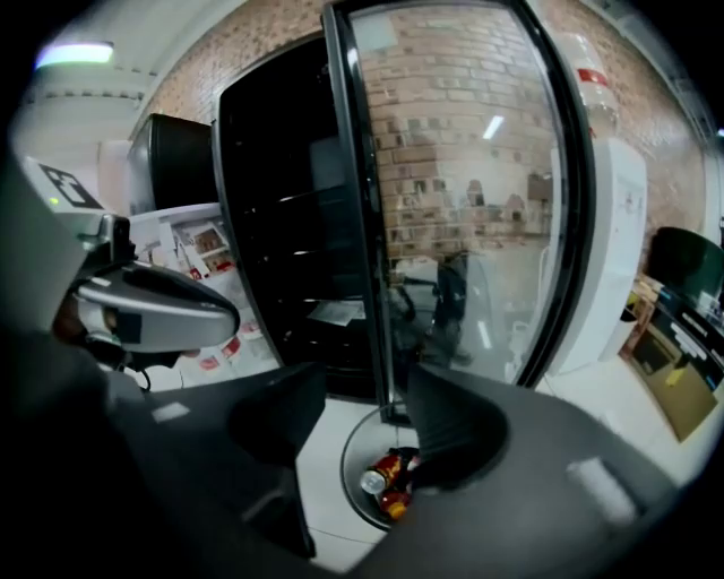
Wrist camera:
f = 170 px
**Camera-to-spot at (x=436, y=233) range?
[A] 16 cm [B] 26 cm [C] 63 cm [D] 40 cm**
[C] 63 cm

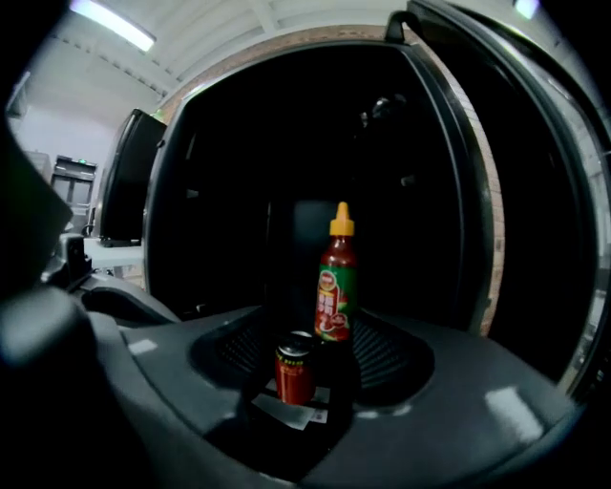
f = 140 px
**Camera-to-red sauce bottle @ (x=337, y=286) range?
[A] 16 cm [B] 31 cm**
[A] 16 cm

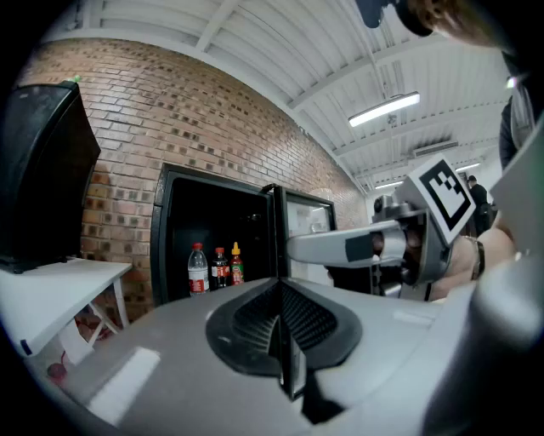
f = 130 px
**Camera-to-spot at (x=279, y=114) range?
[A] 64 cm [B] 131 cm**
[B] 131 cm

